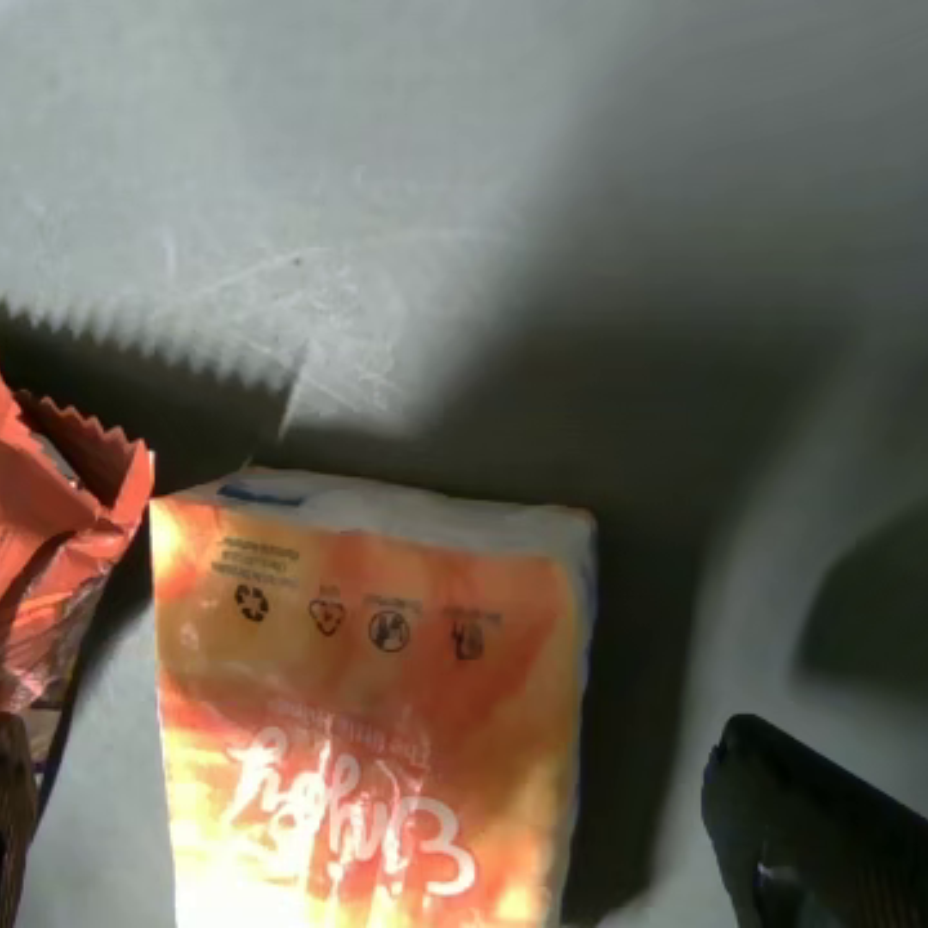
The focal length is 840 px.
[request] Starting from the current fingertip position, how should the arm move in the gripper frame to reach the orange packet located at (375, 607), in millimetres? Tell me briefly.
[reply] 2mm right, 17mm up and 6mm forward in the hand's frame.
